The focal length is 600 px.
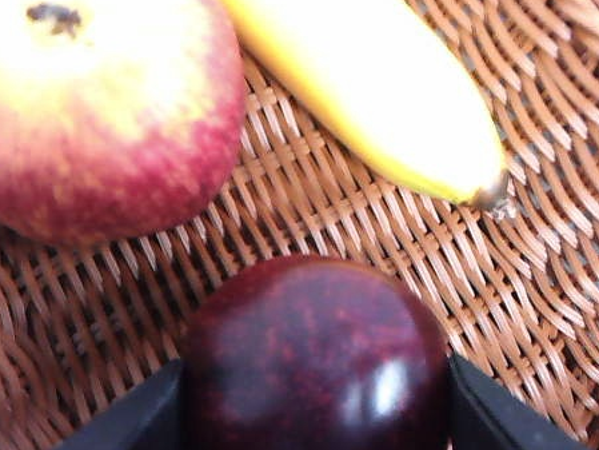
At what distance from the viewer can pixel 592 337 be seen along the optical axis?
0.550 ft

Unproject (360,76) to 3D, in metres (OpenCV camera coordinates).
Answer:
(0.016, -0.037, 0.153)

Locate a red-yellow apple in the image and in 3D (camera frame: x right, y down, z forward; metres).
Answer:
(76, 74), at (-0.042, -0.029, 0.117)

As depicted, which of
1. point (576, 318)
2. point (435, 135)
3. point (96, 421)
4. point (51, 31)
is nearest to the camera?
point (96, 421)

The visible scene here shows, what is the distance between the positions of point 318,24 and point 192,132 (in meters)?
0.050

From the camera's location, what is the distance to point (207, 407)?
106 millimetres

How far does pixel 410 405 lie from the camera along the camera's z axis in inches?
3.99

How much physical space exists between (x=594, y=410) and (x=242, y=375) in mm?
117

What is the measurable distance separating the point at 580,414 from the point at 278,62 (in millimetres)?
131

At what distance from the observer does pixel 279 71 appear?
0.168m

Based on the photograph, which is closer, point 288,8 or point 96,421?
point 96,421

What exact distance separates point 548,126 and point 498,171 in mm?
21

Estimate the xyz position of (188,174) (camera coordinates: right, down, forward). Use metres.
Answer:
(-0.024, -0.011, 0.132)

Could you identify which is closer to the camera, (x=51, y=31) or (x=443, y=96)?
(x=51, y=31)

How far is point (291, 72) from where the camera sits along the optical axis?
164 millimetres

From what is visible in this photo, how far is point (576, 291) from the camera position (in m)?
0.166

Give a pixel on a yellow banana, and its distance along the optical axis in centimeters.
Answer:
[335,43], 15.5 centimeters

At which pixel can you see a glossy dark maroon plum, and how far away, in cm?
(315, 395), 9.9 cm

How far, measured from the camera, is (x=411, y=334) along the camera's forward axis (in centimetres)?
10.8

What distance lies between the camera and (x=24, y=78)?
4.56 inches
